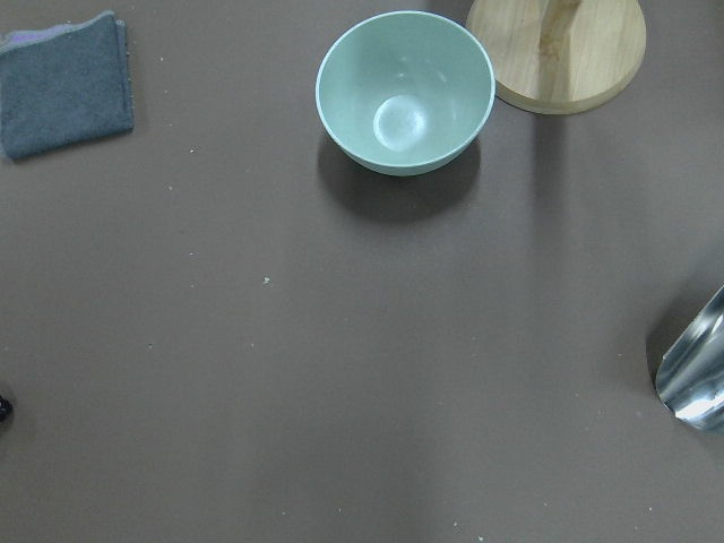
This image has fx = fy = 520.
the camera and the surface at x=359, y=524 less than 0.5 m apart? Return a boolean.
True
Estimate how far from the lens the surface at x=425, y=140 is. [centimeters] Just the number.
42.9
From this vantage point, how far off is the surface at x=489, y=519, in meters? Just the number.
0.366
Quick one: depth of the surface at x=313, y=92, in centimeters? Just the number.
46.2
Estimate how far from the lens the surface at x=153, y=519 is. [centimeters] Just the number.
38.8
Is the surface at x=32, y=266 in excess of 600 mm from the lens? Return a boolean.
False
